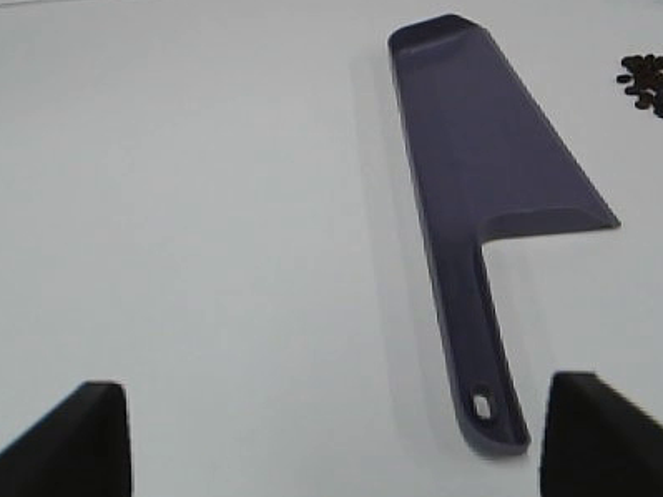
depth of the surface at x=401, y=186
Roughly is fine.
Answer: 51 centimetres.
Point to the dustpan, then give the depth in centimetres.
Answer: x=494, y=148, 52 centimetres
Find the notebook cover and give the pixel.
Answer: Not in frame.
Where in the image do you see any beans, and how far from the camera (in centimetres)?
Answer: x=650, y=85, 55 centimetres
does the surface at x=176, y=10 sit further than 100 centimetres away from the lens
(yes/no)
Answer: No.
